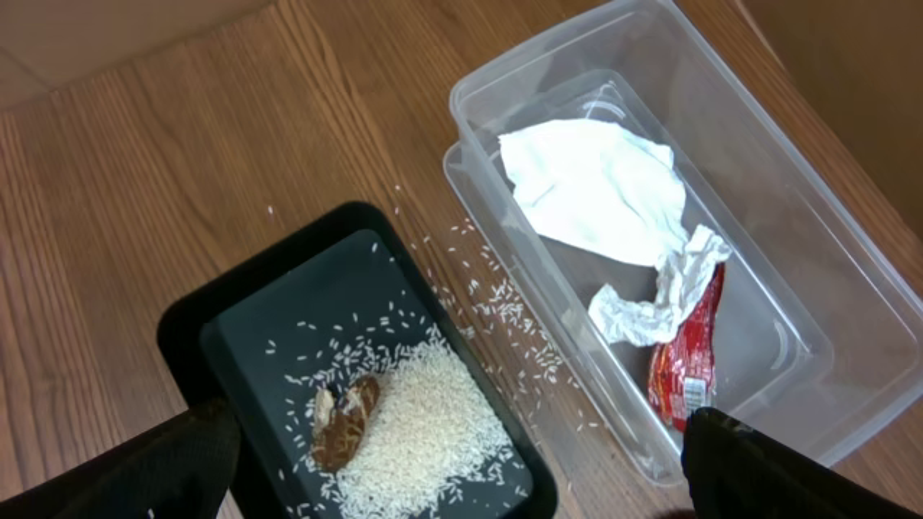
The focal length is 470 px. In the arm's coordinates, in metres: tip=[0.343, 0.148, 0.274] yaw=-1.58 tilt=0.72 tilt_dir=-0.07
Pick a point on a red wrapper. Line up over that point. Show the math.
Red wrapper: pixel (681, 376)
Going straight down, the gripper lands at: (441, 397)
Offset right in the picture ≈ 0.183 m
Offset up in the picture ≈ 0.016 m
Picture right, in the arm's axes = (cos(yaw), sin(yaw)) = (cos(-1.58), sin(-1.58)) = (-0.009, -1.000)
Picture up, in the arm's axes = (-sin(yaw), cos(yaw)) = (1.000, -0.009)
Move = offset right × picture right + offset up × picture up = 0.183 × (-0.009, -1.000) + 0.016 × (1.000, -0.009) = (0.014, -0.183) m
Goal = tip + move = (0.343, 0.148) + (0.014, -0.183) = (0.357, -0.035) m
Length of the move = √(0.014² + (-0.183)²) = 0.184 m
Lined up before moving (within 0.02 m)? 0.184 ≥ 0.02, so no
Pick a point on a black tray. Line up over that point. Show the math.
Black tray: pixel (280, 302)
Going straight down, the gripper lands at: (441, 397)
Offset right in the picture ≈ -0.132 m
Offset up in the picture ≈ 0.073 m
Picture right, in the arm's axes = (cos(yaw), sin(yaw)) = (cos(-1.58), sin(-1.58)) = (-0.009, -1.000)
Picture up, in the arm's axes = (-sin(yaw), cos(yaw)) = (1.000, -0.009)
Move = offset right × picture right + offset up × picture up = -0.132 × (-0.009, -1.000) + 0.073 × (1.000, -0.009) = (0.074, 0.131) m
Goal = tip + move = (0.343, 0.148) + (0.074, 0.131) = (0.417, 0.279) m
Length of the move = √(0.074² + 0.131²) = 0.150 m
Lined up before moving (within 0.02 m)? 0.150 ≥ 0.02, so no
